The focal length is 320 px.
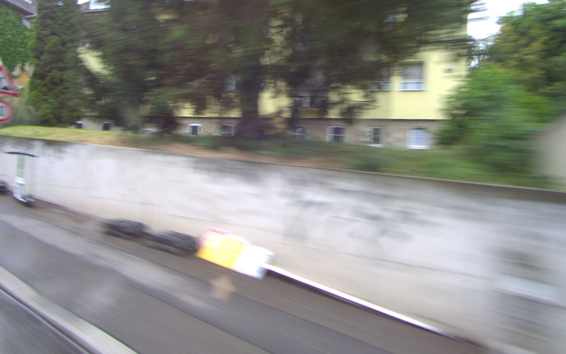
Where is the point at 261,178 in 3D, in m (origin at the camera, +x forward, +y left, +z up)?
(4.66, 0.31, -0.02)

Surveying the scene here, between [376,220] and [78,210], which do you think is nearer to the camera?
[376,220]

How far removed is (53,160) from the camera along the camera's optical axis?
7.84m

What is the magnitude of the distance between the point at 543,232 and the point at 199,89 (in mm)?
6611

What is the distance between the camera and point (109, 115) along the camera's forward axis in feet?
23.8

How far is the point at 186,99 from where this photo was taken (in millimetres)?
6034

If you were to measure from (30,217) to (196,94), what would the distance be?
403 centimetres

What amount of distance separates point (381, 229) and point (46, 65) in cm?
2011

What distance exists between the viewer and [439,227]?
3378 mm

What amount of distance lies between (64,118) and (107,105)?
1298 cm

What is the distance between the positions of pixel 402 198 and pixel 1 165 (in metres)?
10.9

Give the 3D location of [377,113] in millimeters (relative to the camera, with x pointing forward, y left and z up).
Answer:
(5700, -1701, 1100)

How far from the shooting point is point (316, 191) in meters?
4.18

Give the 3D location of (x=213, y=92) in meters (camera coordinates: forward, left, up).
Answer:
(6.75, 1.46, 1.72)

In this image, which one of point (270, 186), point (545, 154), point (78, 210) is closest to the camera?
point (270, 186)

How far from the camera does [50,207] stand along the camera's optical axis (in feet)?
24.5

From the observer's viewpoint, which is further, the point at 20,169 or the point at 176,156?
the point at 20,169

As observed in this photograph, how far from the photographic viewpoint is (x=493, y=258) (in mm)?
3115

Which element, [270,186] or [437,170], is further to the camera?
[437,170]

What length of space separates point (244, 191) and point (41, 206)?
5792mm

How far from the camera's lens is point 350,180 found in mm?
3935

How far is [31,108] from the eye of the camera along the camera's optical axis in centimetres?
1637

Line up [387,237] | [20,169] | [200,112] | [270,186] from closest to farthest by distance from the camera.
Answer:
[387,237] → [270,186] → [200,112] → [20,169]
